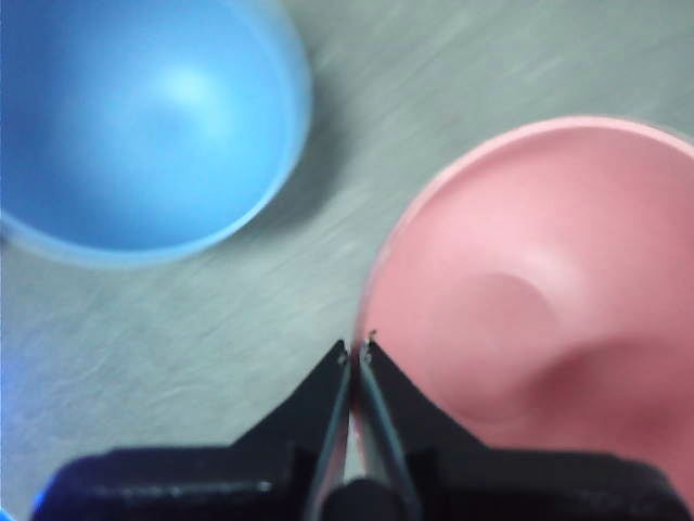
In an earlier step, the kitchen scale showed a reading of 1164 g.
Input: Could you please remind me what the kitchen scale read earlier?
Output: The kitchen scale read 1164 g.
Input: Give me the range from the camera to the red bowl at (541,293). Report lengths in m. Tell me briefly.
Output: That's 0.181 metres.
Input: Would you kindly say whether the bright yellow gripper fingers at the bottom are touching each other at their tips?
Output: The gripper fingers at the bottom are actually black rather than yellow, and their tips appear to be close together.
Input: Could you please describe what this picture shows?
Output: A black gripper is positioned at the edge of a pink bowl, with a blue bowl at the upper left, on a grey surface.
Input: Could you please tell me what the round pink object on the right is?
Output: A pink bowl.
